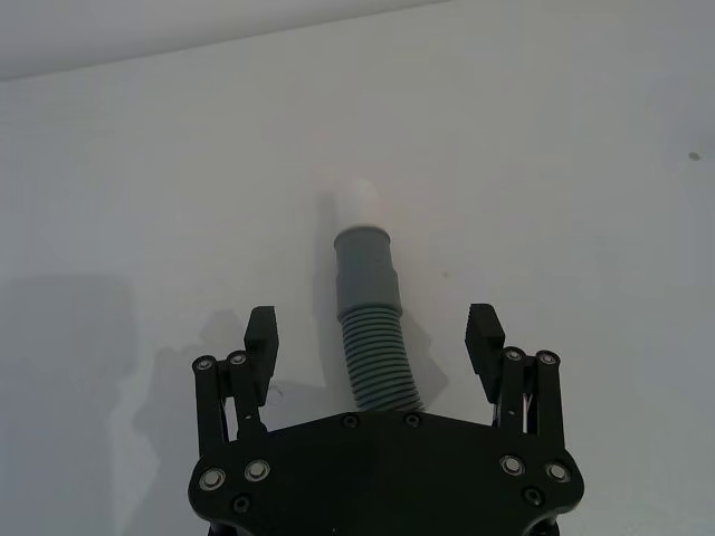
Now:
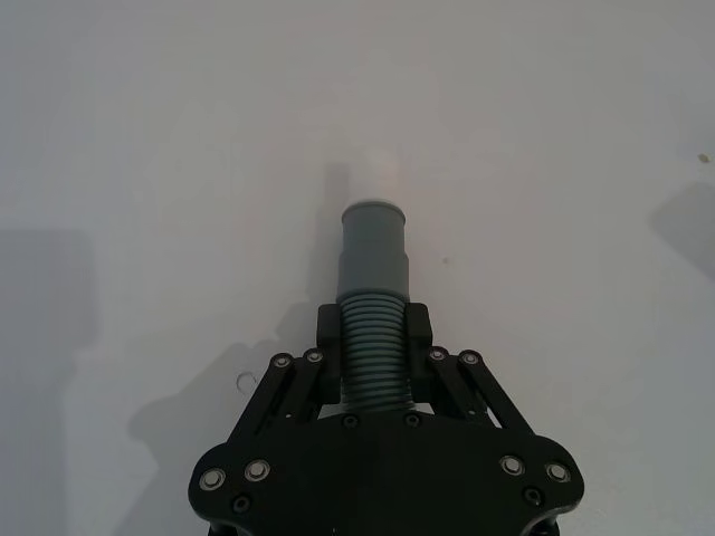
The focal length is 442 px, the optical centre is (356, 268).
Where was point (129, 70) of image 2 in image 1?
[150, 129]
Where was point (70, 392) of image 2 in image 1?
[118, 410]
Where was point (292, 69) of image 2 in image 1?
[290, 112]
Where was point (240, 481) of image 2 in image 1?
on the gripper
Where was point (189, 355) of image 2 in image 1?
hidden
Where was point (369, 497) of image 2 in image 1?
on the gripper
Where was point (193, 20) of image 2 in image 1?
[202, 78]
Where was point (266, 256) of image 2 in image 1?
[276, 281]
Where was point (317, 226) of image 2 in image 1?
[320, 251]
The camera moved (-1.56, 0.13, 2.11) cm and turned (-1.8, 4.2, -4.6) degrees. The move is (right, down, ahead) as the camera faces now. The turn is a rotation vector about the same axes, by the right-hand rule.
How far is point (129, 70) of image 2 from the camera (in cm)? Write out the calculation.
Match in image 1: (150, 129)
Lens distortion: small
Without the rotation = (150, 129) rotated by (1.8, -4.2, 4.6) degrees = (120, 90)
Parallax in y = 90 − 70 = 20 px
Pixels from centre = 90 − 268 = -178 px
Depth = (focal length × move down − pixels from centre × move ahead) / parallax = (442 × 0.13 − (-178) × 2.11) / 20 = (57.46 − (-375.58)) / 20 = 433.04 / 20 = 21.7 cm
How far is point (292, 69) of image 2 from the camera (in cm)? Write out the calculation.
Match in image 1: (290, 112)
Lens distortion: small
Without the rotation = (290, 112) rotated by (1.8, -4.2, 4.6) degrees = (269, 88)
Parallax in x = 269 − 292 = -23 px
Pixels from centre = 269 − 356 = -87 px
Depth = (focal length × move right − pixels from centre × move ahead) / parallax = (442 × (-1.56) − (-87) × 2.11) / (-23) = (-689.52 − (-183.57)) / (-23) = -505.95 / (-23) = 22.0 cm
